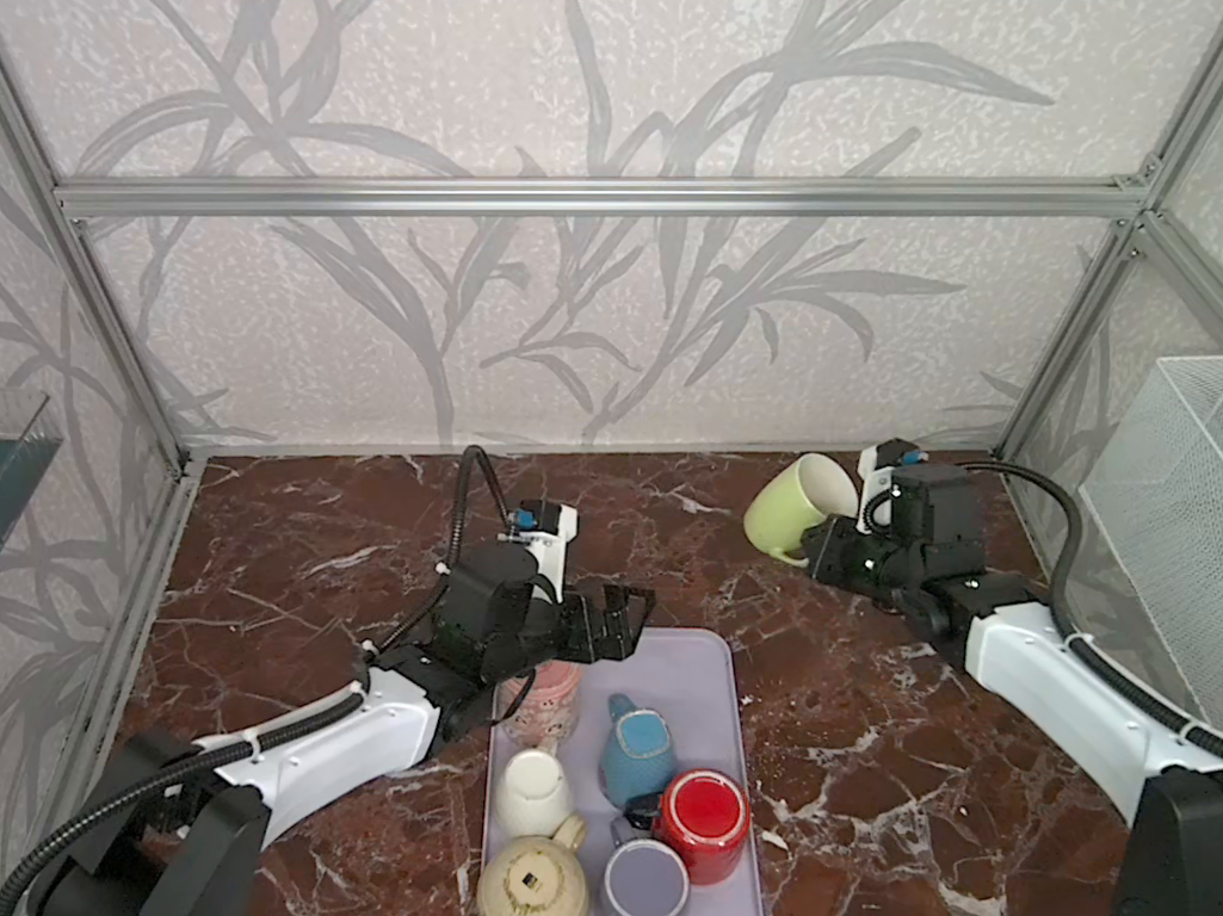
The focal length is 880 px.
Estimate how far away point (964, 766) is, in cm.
94.1
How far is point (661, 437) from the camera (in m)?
1.273
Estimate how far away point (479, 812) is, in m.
0.900
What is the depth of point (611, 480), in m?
1.219
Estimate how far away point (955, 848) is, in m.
0.890
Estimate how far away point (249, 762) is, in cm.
50.0
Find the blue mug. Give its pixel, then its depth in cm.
(638, 756), 83.6 cm
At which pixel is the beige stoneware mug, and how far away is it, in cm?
(533, 889), 77.1 cm
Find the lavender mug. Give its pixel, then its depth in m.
(647, 882), 0.779 m
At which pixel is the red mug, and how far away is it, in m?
(704, 815), 0.825 m
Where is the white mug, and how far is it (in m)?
(533, 791), 0.815 m
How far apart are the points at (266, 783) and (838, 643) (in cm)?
74.4
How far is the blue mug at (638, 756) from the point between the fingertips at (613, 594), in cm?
15.7
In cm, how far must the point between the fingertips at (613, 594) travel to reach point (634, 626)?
7.3
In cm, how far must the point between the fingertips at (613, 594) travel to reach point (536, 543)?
12.4
